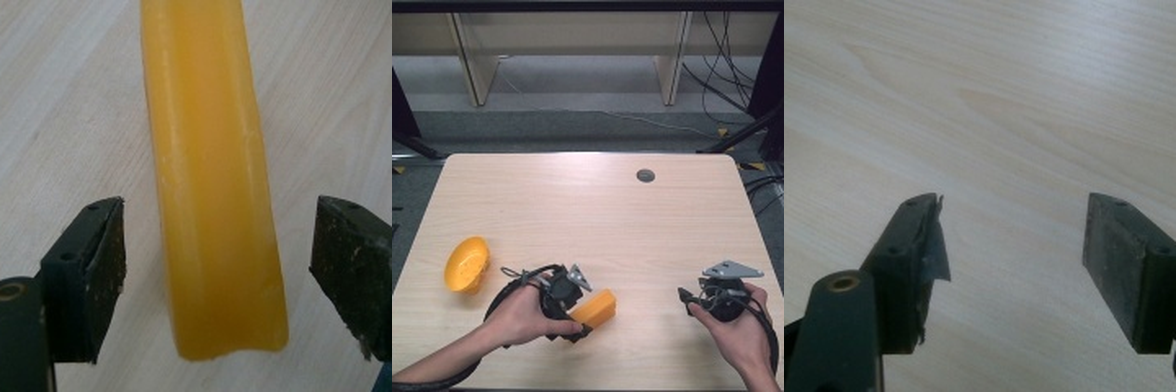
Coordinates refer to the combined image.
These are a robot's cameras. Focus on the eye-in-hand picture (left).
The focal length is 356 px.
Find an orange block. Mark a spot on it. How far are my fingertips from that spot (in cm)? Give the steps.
Where the fingertips would meet: at (221, 219), depth ≈ 11.4 cm
Orange block: at (214, 178), depth ≈ 10.1 cm
Forward = object depth - fingertip depth = 10.1 - 11.4 = -1.3 cm
Right of the fingertips ≈ -0.3 cm
Down from the fingertips ≈ -1.2 cm
Total distance = sqrt(forward^2 + right^2 + down^2) = sqrt((-1.3)^2 + (-0.3)^2 + (-1.2)^2) = 1.8 cm
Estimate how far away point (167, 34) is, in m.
0.105
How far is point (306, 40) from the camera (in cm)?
18.5
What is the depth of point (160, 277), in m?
0.158
